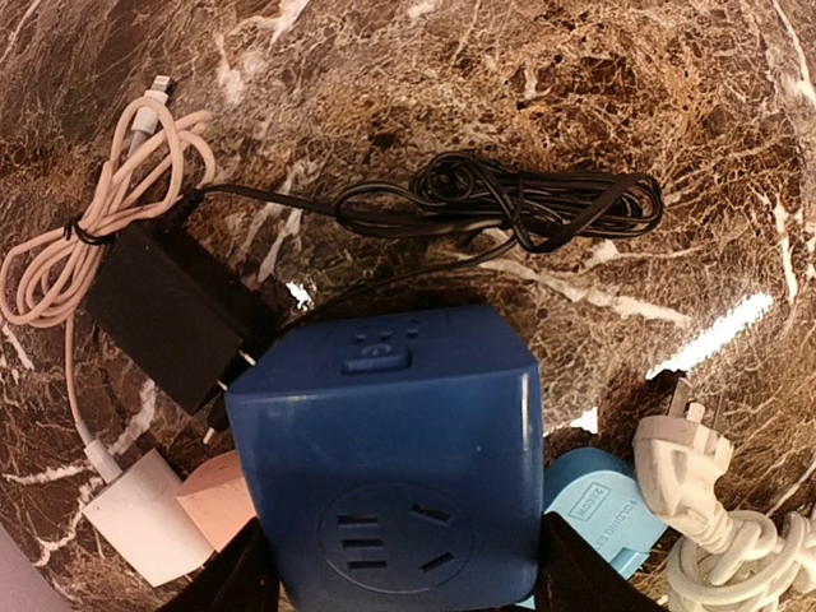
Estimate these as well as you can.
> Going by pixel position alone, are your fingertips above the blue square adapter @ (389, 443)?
No
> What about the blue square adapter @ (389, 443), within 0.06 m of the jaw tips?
Yes
